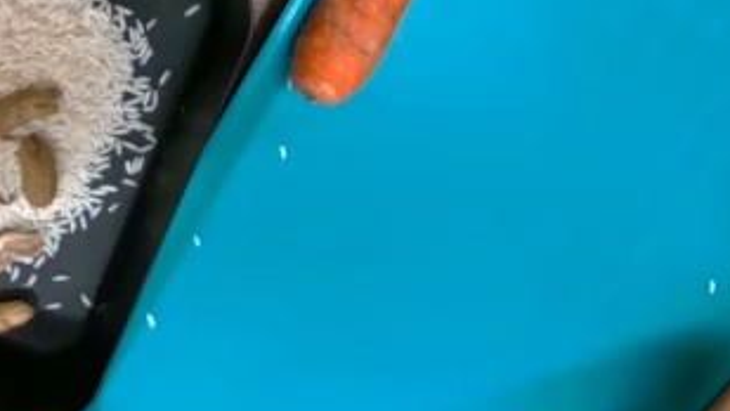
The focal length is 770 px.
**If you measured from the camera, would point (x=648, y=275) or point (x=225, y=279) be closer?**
Point (x=225, y=279).

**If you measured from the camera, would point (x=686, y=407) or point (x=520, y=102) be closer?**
Point (x=520, y=102).

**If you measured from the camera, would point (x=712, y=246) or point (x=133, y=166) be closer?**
Point (x=133, y=166).

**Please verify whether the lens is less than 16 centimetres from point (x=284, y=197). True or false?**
False.

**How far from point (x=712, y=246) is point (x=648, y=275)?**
2.9 centimetres.

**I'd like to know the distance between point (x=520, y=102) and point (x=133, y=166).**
15.1 centimetres.

